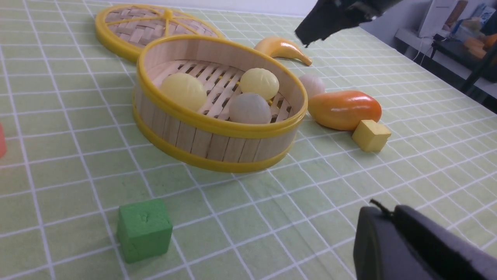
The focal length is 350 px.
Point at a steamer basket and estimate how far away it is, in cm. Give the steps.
Location: (219, 145)
Edges: (138, 80), (296, 129)
Apparent size = √((296 − 138)² + (129 − 80)²) = 165 px
True size ≈ 18.9 cm
Depth = focal length × true size / apparent size = 350 × 18.9 / 165 = 40.1 cm
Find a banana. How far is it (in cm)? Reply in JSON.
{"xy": [277, 47], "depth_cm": 67.2}
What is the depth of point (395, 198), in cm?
45.3
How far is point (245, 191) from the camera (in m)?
0.383
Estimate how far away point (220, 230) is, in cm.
33.4
